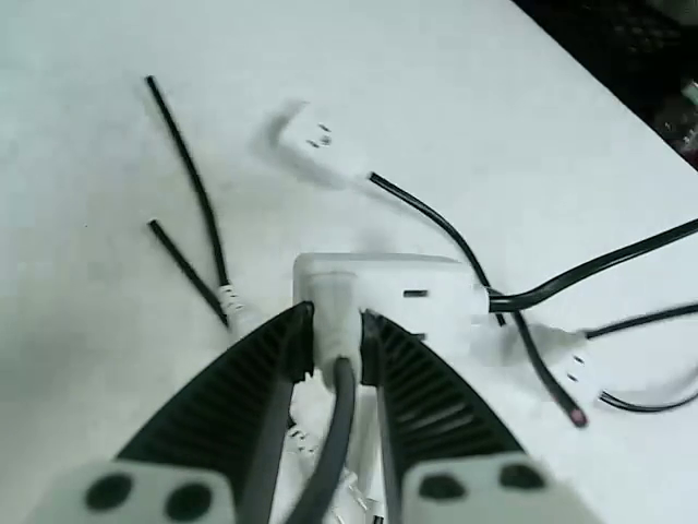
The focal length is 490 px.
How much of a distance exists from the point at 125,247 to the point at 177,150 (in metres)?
0.065

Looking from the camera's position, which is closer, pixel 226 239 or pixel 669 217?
pixel 226 239

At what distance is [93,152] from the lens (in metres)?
0.273

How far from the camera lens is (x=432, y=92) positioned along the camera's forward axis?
0.354 metres

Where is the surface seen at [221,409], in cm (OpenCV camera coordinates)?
(-2.6, 2.8, 9.4)

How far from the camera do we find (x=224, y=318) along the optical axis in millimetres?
264

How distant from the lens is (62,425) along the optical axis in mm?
230

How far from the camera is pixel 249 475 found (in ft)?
0.262

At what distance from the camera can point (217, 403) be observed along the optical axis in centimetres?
9.6

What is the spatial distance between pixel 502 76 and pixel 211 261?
26.0 centimetres

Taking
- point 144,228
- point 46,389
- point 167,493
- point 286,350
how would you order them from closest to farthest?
point 167,493 → point 286,350 → point 46,389 → point 144,228

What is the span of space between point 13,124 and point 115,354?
13.8 centimetres

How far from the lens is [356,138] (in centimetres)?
32.4

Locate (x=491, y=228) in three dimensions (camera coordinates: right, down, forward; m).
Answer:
(0.088, -0.023, 0.331)

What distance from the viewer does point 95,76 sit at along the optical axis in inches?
11.29

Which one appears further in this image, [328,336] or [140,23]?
[140,23]

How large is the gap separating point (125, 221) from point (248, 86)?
11.5 cm

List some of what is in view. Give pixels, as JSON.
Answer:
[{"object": "black cord", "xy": [336, 419]}, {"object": "white two-prong plug", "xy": [333, 293]}, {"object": "white outlet block", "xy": [420, 293]}, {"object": "thin cable", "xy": [539, 365]}]
